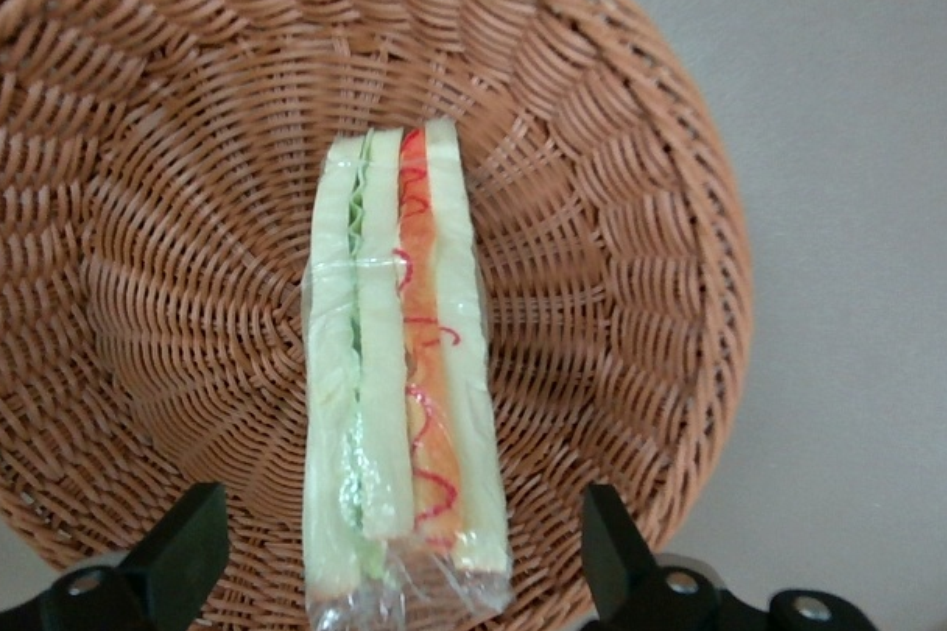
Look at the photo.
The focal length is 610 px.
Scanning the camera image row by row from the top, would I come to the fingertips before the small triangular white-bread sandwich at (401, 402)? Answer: No.
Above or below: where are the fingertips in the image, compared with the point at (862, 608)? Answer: Above.
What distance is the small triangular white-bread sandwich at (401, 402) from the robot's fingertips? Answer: 28 millimeters.
